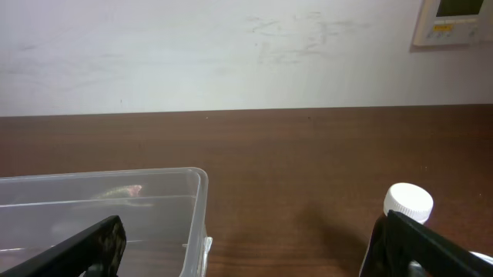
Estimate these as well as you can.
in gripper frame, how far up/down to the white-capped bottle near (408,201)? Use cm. down: 4.7 cm
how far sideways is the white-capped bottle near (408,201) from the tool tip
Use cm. right: 12.0 cm
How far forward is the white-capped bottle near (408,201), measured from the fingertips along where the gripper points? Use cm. approximately 7.5 cm
